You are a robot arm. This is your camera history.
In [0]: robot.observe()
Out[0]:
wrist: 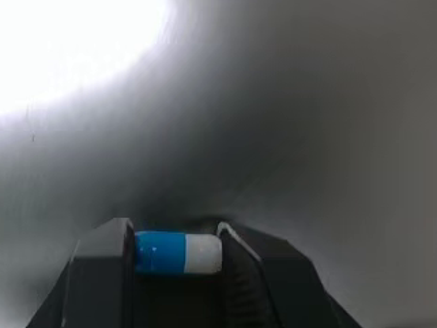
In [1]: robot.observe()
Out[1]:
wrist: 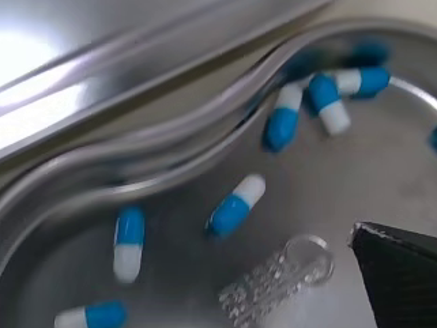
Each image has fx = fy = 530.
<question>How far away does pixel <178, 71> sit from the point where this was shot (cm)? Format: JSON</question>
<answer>{"value_cm": 14.5}</answer>
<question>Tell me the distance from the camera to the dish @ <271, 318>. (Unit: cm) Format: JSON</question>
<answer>{"value_cm": 15.1}</answer>
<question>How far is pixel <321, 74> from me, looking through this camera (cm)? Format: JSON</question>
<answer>{"value_cm": 17.4}</answer>
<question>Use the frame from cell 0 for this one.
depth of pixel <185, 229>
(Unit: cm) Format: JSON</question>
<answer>{"value_cm": 11.3}</answer>
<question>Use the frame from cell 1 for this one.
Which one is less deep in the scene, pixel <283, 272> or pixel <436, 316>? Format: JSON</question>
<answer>{"value": "pixel <436, 316>"}</answer>
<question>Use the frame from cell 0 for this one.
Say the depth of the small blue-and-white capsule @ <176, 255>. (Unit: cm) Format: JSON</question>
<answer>{"value_cm": 9.5}</answer>
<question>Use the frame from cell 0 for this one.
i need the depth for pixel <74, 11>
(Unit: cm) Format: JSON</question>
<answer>{"value_cm": 11.8}</answer>
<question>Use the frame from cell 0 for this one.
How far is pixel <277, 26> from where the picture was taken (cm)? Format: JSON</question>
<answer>{"value_cm": 12.5}</answer>
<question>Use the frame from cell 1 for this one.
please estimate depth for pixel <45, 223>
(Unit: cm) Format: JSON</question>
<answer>{"value_cm": 14.3}</answer>
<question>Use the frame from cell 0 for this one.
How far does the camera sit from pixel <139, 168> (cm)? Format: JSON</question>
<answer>{"value_cm": 11.4}</answer>
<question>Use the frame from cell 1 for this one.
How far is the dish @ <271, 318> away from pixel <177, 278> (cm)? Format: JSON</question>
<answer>{"value_cm": 2.9}</answer>
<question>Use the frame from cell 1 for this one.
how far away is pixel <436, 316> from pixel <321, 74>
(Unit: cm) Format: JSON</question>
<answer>{"value_cm": 10.6}</answer>
